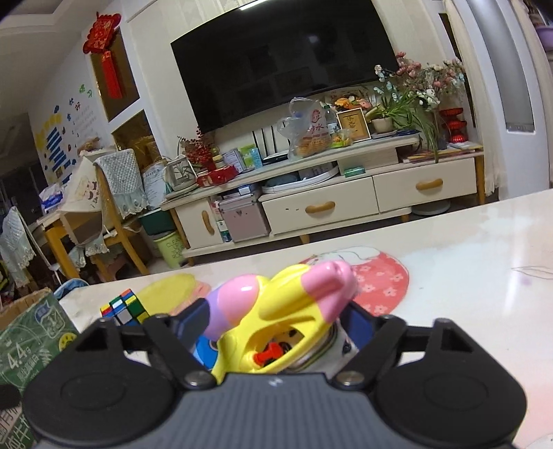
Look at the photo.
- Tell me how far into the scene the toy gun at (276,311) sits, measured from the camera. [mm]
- About 118mm from the camera.
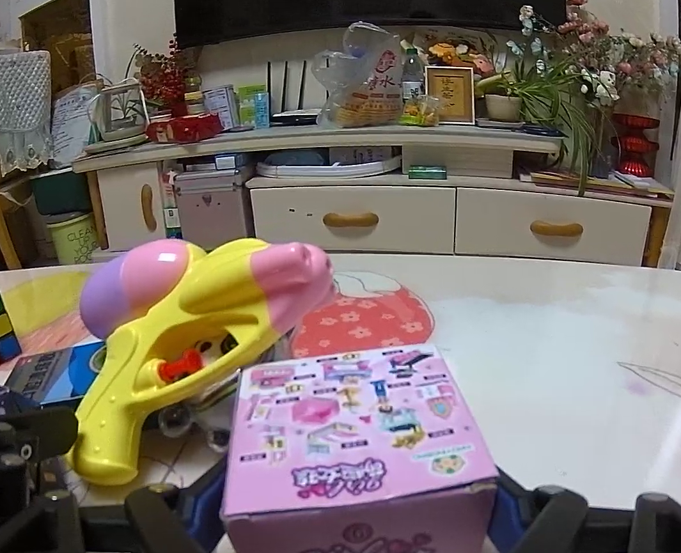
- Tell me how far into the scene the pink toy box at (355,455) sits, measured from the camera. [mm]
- About 101mm from the camera.
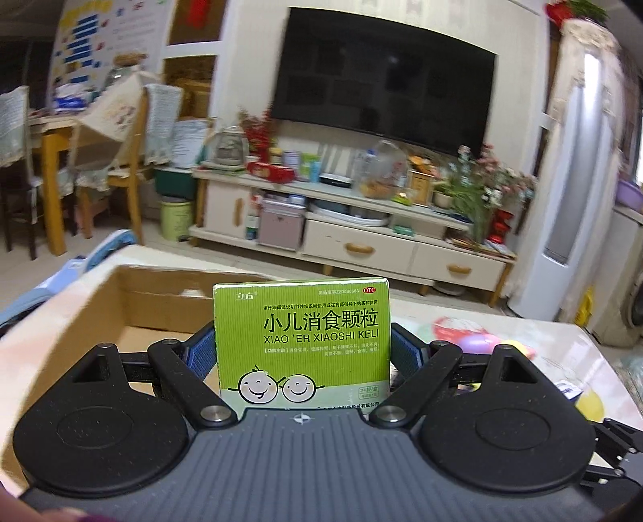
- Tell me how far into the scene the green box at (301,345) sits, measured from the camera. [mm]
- About 116mm from the camera.
